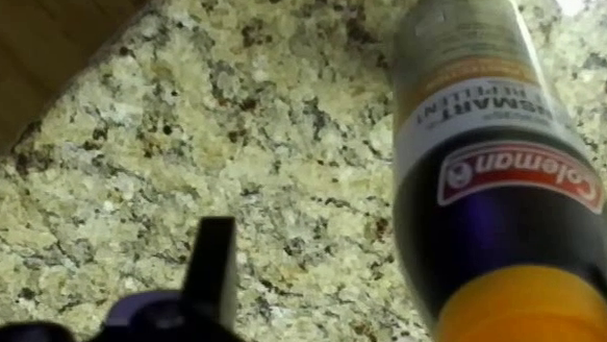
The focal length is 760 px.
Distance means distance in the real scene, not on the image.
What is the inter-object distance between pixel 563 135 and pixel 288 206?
0.175 meters

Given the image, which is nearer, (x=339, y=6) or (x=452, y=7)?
(x=452, y=7)

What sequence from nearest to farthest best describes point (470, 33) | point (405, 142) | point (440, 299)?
point (440, 299) → point (405, 142) → point (470, 33)

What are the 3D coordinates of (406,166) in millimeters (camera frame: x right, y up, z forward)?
(27, 1, 198)

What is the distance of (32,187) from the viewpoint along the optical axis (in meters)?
0.358

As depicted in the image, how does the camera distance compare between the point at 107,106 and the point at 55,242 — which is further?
the point at 55,242

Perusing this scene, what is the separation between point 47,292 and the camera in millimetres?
385

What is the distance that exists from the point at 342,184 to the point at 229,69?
0.071 m

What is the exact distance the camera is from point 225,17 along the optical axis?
0.310 meters

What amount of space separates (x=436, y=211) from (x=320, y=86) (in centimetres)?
15.3

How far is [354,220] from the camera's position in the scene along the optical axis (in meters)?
0.346

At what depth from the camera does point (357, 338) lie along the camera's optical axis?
37.6 centimetres

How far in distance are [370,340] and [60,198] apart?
16.3 centimetres

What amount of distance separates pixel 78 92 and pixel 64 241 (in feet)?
0.259

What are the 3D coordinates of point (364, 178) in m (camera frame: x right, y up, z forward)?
(0.027, -0.003, 0.336)

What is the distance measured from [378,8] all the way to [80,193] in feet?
0.533

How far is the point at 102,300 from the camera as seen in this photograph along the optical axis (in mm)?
384

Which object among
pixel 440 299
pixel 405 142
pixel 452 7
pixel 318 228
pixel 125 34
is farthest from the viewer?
pixel 318 228

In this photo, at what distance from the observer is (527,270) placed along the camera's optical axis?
5.90 inches

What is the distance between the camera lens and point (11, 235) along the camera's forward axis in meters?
0.372

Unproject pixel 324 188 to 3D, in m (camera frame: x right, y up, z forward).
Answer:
(0.009, -0.008, 0.340)

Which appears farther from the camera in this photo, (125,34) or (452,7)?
(125,34)

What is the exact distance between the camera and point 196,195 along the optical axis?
1.148 ft
